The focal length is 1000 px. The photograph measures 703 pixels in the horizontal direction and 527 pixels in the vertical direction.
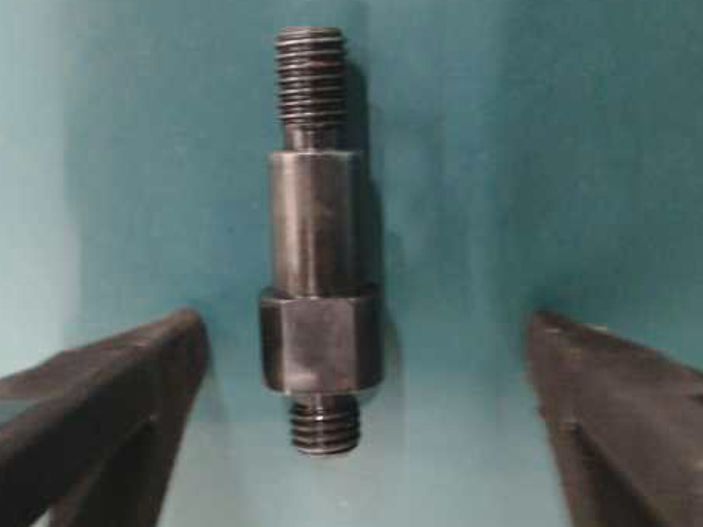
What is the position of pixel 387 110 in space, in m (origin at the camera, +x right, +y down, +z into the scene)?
(0.005, -0.021, 0.139)

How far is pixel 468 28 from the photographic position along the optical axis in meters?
0.14

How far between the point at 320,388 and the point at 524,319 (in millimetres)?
34

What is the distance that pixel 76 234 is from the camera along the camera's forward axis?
14.2cm

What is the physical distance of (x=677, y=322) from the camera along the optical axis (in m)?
0.15

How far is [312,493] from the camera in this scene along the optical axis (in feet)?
0.50

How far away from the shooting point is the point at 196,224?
142 millimetres

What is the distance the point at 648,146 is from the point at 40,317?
0.295 feet

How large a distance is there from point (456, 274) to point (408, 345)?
0.01 metres

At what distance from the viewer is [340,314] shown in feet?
0.42

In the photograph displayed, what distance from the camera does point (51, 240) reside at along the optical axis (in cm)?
14.2

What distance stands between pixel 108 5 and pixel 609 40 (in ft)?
0.22

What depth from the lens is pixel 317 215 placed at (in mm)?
128

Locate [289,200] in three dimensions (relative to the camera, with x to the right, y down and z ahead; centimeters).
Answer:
(-0.8, -0.8, 12.8)

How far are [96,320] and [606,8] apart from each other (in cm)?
8.3

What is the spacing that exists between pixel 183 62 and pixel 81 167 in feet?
0.07

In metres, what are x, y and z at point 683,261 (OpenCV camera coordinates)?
(0.049, 0.000, 0.147)

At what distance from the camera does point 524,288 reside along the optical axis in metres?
0.14
